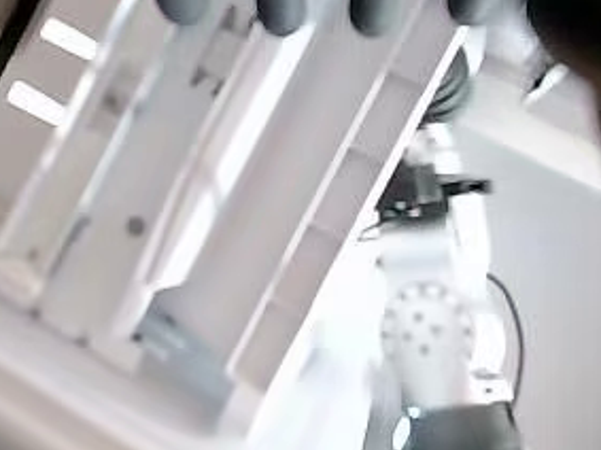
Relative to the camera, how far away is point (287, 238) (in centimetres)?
23.2

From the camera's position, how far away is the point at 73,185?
248 millimetres

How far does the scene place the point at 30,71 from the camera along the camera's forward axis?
0.285 meters

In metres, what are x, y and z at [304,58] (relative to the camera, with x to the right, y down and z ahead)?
(0.002, -0.060, 0.240)

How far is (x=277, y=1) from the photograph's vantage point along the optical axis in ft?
0.694

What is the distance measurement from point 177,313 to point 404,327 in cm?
14.7

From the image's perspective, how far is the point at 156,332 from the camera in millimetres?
249

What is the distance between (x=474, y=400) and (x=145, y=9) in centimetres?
24.2

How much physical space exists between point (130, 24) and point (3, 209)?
0.294 feet

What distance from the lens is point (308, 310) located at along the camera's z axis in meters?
0.222

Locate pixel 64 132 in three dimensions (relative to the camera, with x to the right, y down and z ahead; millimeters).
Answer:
(-85, -34, 249)

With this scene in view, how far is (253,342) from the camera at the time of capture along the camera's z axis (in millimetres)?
229

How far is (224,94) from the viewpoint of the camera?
0.776ft

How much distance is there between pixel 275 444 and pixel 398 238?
15.3 cm

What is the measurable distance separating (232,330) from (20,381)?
0.068m

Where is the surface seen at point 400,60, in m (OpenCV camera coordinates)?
(0.034, -0.056, 0.224)

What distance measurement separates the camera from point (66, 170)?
0.248m
